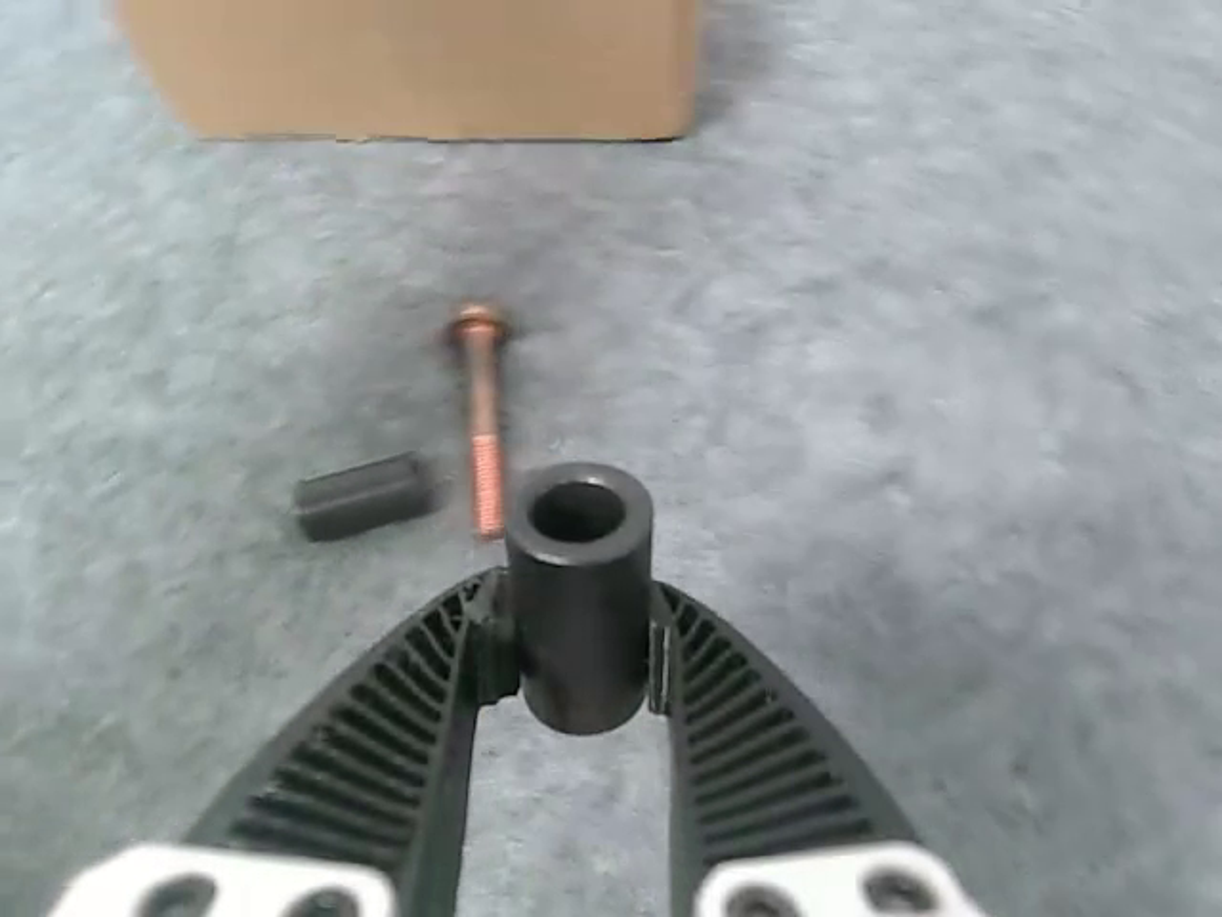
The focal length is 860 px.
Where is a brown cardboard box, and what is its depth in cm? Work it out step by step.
Position in the image: (243, 67)
Opposite edges: (149, 69), (694, 69)
Apparent size = 694 - 149 = 545 px
Physical size ≈ 18.6 cm
Depth = focal length × physical size / apparent size = 860 × 18.6 / 545 = 29.4 cm
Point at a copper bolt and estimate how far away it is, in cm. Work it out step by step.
Position in the image: (478, 329)
Opposite edges: (478, 304), (478, 535)
Apparent size = 535 - 304 = 231 px
Physical size ≈ 7.1 cm
Depth = focal length × physical size / apparent size = 860 × 7.1 / 231 = 26.4 cm
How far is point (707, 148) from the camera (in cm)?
31.1
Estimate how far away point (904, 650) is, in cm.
22.8
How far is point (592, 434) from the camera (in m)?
0.260
